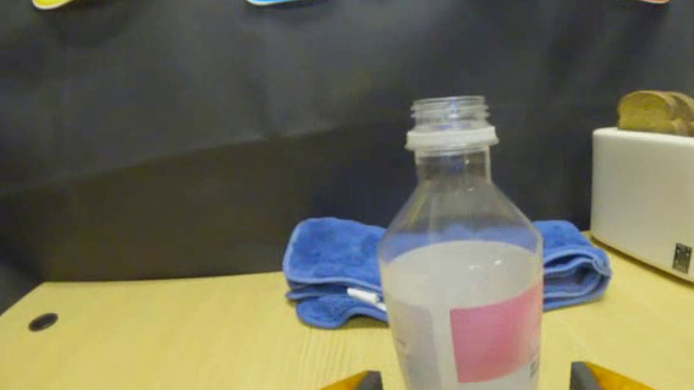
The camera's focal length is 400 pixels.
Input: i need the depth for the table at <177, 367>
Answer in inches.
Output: About 12.1 inches
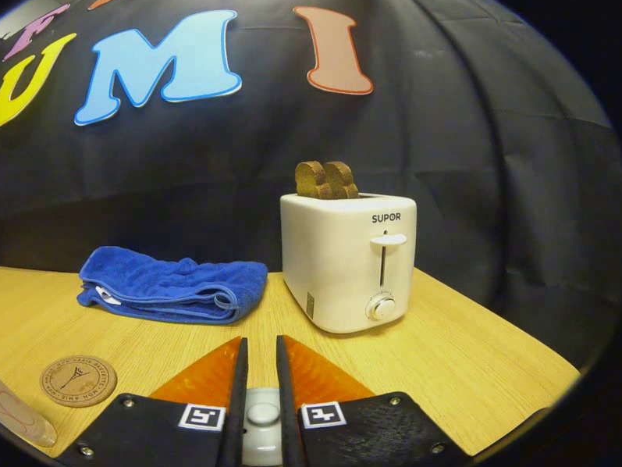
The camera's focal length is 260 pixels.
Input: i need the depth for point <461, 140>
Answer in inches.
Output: About 17.9 inches
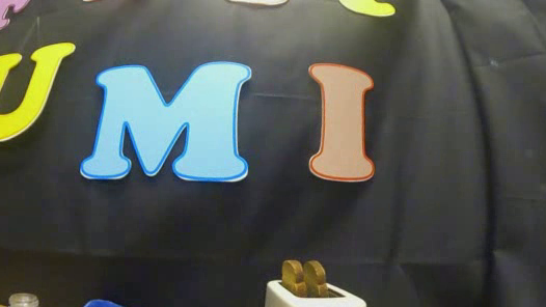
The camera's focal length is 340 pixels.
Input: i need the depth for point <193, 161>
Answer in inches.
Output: About 25.5 inches
